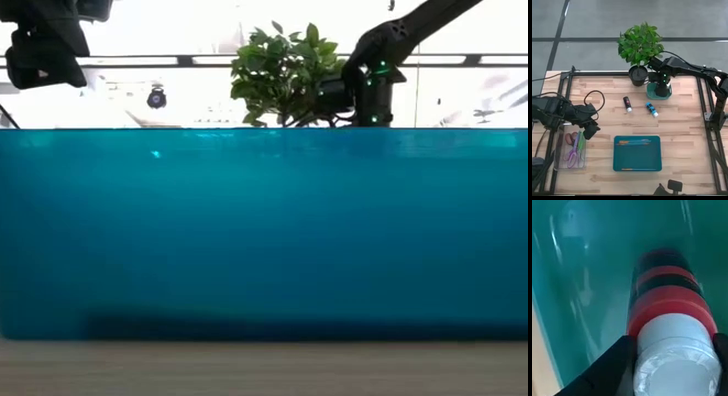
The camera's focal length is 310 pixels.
The red paint bottle at 670,293 is less than 14cm from camera, true? Answer yes or no. Answer: yes
how far the red paint bottle at 670,293 from the point at 691,380 Answer: around 3.3cm
How far away does the point at 709,228 sit from the point where this was shot? Answer: around 16.6cm
The point at 691,380 — depth? Answer: around 9.0cm
Which has the lower depth value, the point at 619,352 or the point at 568,343? Answer: the point at 619,352
How far does the point at 627,244 lie from the point of view of this shot? Answer: around 18.4cm
